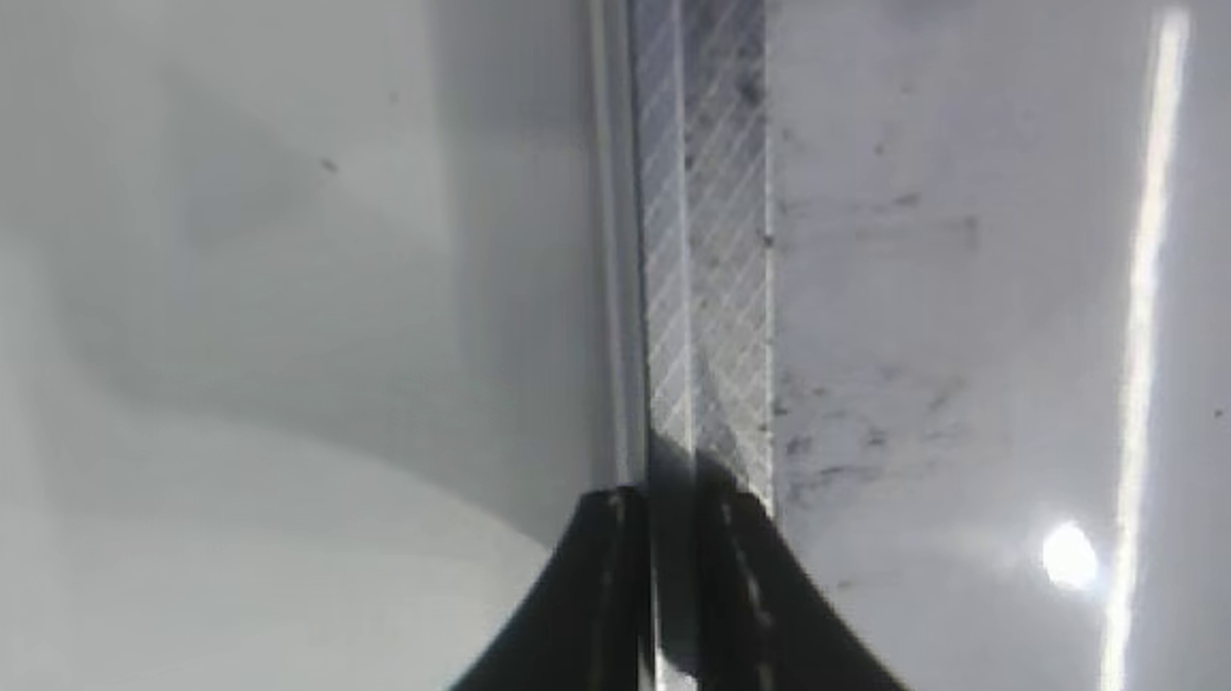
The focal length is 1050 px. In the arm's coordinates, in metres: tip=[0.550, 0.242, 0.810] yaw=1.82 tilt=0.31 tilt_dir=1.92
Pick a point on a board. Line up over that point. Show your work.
Board: at (867, 414)
Going straight down, the gripper lands at: (665, 586)
Gap right in the picture ~ 0.023 m
Gap up in the picture ~ 0.020 m
Picture right, in the arm's axes = (cos(yaw), sin(yaw)) = (cos(1.82), sin(1.82)) = (-0.247, 0.969)
Picture up, in the arm's axes = (-sin(yaw), cos(yaw)) = (-0.969, -0.247)
Move = gap right * picture right + gap up * picture up = 0.023 * (-0.247, 0.969) + 0.020 * (-0.969, -0.247) = (-0.025, 0.017) m
New position = tip + move = (0.550, 0.242) + (-0.025, 0.017) = (0.525, 0.259) m
Distance to move = sqrt((-0.025)**2 + 0.017**2) = 0.030 m
Lined up before moving (within 0.02 m)? 0.030 >= 0.02, so no
